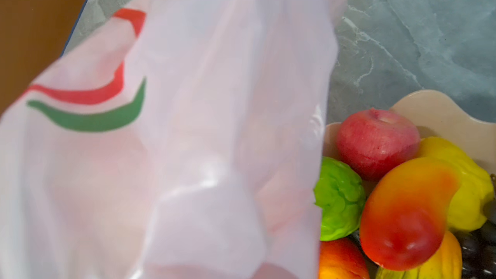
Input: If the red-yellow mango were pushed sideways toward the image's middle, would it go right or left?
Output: Left.
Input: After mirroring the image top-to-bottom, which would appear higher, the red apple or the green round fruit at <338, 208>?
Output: The green round fruit.
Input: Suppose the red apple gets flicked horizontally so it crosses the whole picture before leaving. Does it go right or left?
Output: Left.
